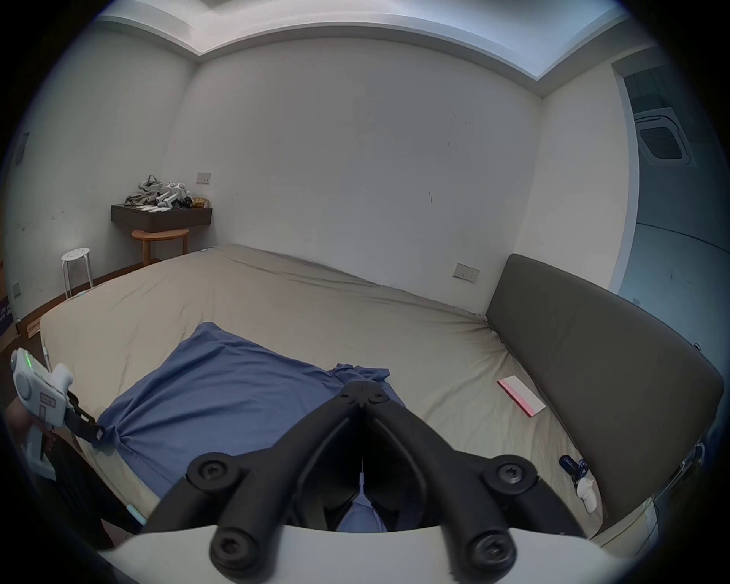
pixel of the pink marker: not in view
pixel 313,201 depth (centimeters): 132.7
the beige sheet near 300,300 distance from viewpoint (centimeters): 93.6
